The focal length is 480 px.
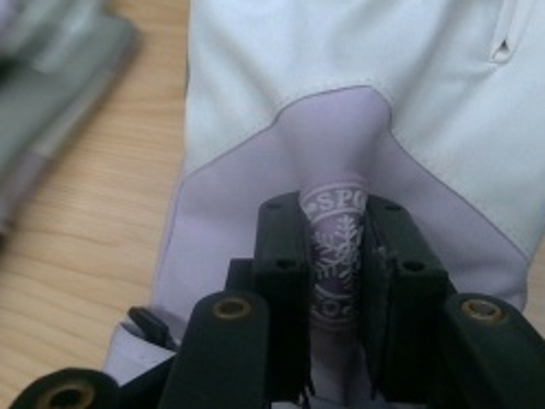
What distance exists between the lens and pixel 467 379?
0.060 meters

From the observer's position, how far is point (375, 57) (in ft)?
0.338

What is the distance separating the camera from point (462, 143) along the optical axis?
11.3 cm

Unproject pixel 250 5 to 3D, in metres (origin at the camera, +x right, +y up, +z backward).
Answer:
(-0.006, 0.053, -0.127)

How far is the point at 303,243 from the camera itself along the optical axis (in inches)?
3.31

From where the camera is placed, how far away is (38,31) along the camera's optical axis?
26.6cm

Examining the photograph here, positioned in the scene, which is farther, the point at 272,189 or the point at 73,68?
the point at 73,68

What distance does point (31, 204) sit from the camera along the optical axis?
23.4 cm

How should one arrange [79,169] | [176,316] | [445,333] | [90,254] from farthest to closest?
[79,169] > [90,254] > [176,316] > [445,333]

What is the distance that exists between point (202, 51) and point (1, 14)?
14.0 centimetres

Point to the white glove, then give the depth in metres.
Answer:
[388, 73], 0.101 metres

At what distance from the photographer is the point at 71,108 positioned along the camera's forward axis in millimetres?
243

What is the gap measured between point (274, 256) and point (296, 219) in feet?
0.052

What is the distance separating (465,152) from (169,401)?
0.090m

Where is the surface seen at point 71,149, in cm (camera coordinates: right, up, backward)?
(-10.4, 2.8, -24.9)

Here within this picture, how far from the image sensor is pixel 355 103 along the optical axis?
0.321 ft

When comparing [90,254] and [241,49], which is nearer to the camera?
[241,49]

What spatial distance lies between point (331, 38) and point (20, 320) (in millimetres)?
177
